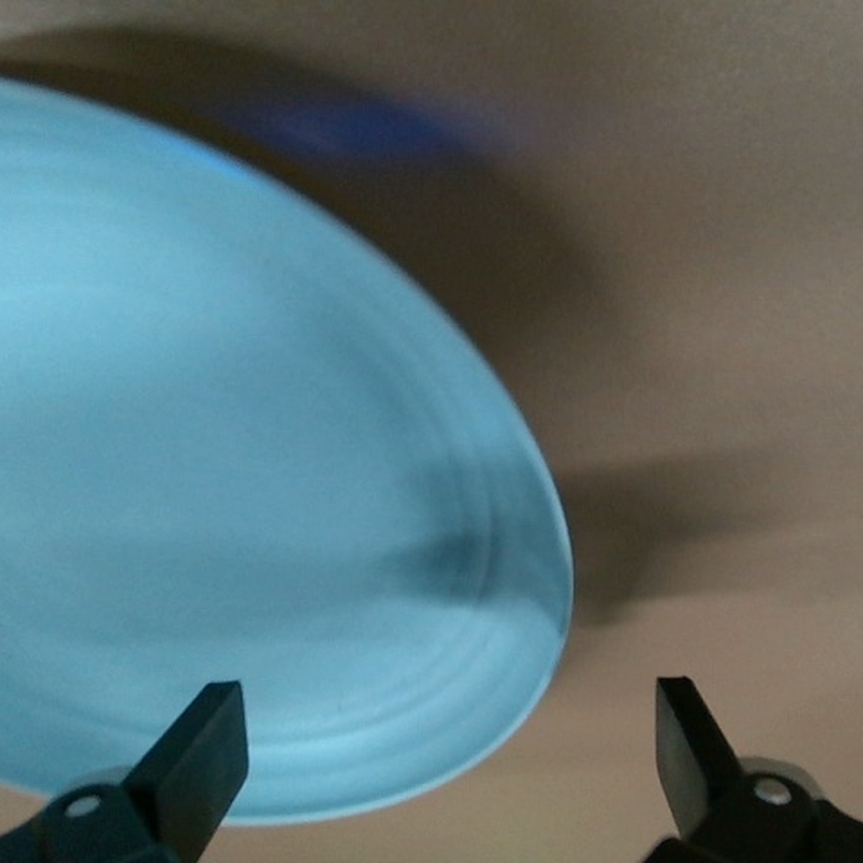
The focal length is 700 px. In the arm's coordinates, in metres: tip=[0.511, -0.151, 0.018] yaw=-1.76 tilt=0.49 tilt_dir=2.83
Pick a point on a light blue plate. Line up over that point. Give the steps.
Light blue plate: pixel (220, 457)
Spot straight below the gripper: (459, 630)
Gap right in the image ≈ -0.052 m
Gap up in the image ≈ 0.050 m
Image right, in the arm's axes = (cos(yaw), sin(yaw)) = (cos(-1.76), sin(-1.76)) = (-0.188, -0.982)
Image up, in the arm's axes = (-sin(yaw), cos(yaw)) = (0.982, -0.188)
Move = gap right × image right + gap up × image up = -0.052 × (-0.188, -0.982) + 0.050 × (0.982, -0.188) = (0.059, 0.042) m
Target = tip + move = (0.511, -0.151) + (0.059, 0.042) = (0.570, -0.109) m
Distance to move = √(0.059² + 0.042²) = 0.072 m
Lined up before the move (within 0.02 m)? 0.072 ≥ 0.02, so no
